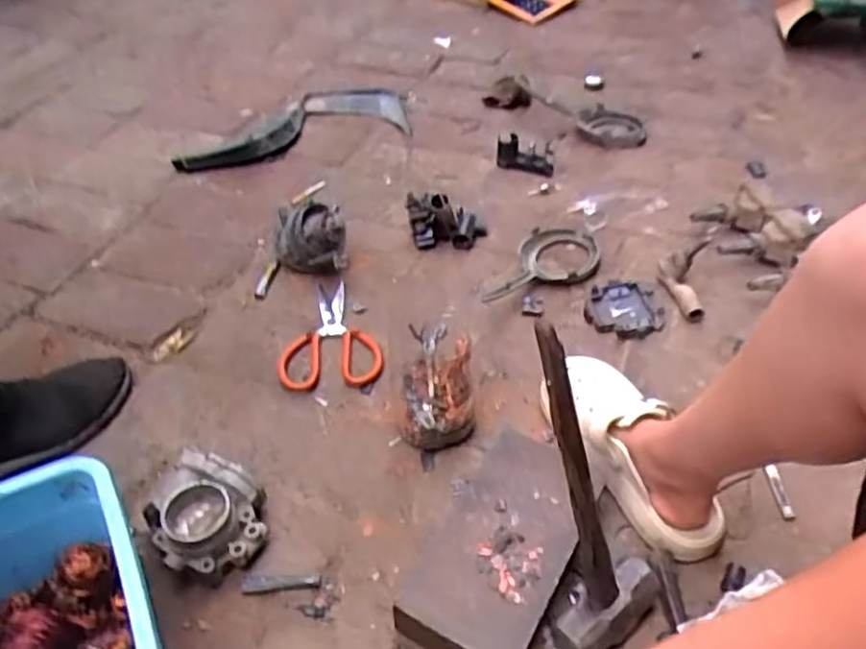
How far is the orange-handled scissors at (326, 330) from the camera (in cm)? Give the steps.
Edges: (343, 279), (343, 379)
Real span parallel to the image plane ≈ 13.2 cm
Span in the image = 379 - 279 = 100 px
Focal length ≈ 710 px
Depth = focal length · real span / span in the image = 710 · 13.2 / 100 = 93.7 cm
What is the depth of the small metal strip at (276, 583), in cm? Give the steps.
Edges: (241, 585), (321, 584)
Real span parallel to the image plane ≈ 7.9 cm
Span in the image = √((321 - 241)² + (585 - 584)²) = 80 px
Depth = focal length · real span / span in the image = 710 · 7.9 / 80 = 70.1 cm
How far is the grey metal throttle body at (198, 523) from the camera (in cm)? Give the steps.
Edges: (209, 451), (209, 580)
Real span parallel to the image plane ≈ 13.2 cm
Span in the image = 580 - 451 = 129 px
Depth = focal length · real span / span in the image = 710 · 13.2 / 129 = 72.7 cm
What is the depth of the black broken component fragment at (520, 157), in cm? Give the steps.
Edges: (496, 148), (552, 159)
Real span parallel to the image plane ≈ 9.7 cm
Span in the image = √((552 - 496)² + (159 - 148)²) = 57 px
Depth = focal length · real span / span in the image = 710 · 9.7 / 57 = 120.8 cm
